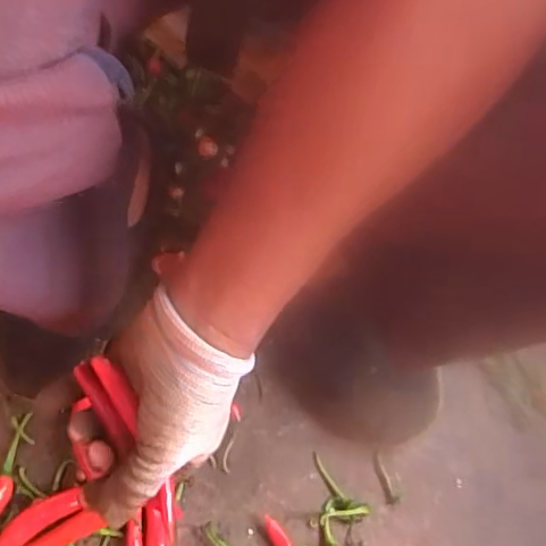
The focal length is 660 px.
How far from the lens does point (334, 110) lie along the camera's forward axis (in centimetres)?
28.2

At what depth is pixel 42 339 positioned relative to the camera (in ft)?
1.595

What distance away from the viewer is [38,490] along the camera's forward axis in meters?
0.492

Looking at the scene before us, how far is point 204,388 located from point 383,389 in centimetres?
20.8

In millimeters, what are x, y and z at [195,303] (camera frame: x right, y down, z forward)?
(-41, 16, 337)

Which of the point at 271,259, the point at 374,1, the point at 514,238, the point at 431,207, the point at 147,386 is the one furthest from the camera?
the point at 431,207

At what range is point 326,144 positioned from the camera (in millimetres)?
287

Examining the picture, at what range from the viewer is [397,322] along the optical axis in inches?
18.88

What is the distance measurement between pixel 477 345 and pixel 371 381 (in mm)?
106

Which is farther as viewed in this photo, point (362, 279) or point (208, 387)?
point (362, 279)

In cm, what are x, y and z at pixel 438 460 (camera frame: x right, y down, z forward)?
(13.3, 15.4, 54.6)

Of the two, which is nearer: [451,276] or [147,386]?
[147,386]

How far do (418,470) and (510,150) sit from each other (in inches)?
10.67

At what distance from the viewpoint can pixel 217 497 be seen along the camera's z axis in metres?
0.514

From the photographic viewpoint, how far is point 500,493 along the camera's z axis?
21.47 inches

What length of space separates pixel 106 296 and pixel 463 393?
317 mm

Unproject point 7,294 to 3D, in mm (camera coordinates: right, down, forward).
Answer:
(-143, 12, 339)

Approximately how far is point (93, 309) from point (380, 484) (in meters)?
0.277

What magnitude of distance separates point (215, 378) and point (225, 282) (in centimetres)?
5.3

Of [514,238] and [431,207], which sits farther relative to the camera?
[431,207]

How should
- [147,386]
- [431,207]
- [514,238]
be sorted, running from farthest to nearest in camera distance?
[431,207] → [514,238] → [147,386]

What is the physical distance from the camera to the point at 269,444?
1.745 feet

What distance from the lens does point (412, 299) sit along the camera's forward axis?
0.469m
